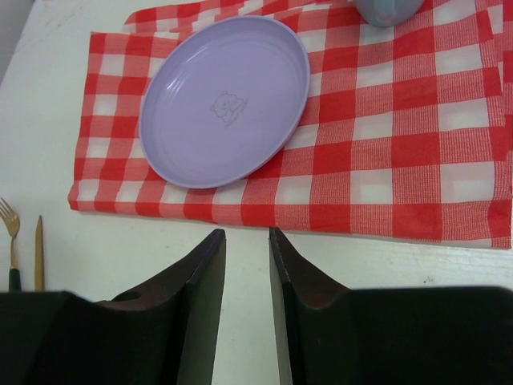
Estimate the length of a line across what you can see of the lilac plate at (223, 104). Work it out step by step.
Physical span ~ 19.5 cm
Edges: (155, 171), (293, 33)
Span in the image = sqrt((293 - 155)**2 + (171 - 33)**2) = 195 px
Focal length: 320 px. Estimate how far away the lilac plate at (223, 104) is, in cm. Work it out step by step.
Distance from the camera = focal length * physical span / span in the image = 320 * 19.5 / 195 = 32.0 cm
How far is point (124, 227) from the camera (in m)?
0.366
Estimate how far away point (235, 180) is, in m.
0.289
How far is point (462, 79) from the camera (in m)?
0.246
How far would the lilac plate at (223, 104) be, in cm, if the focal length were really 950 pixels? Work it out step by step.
Distance from the camera = focal length * physical span / span in the image = 950 * 19.5 / 195 = 95.0 cm
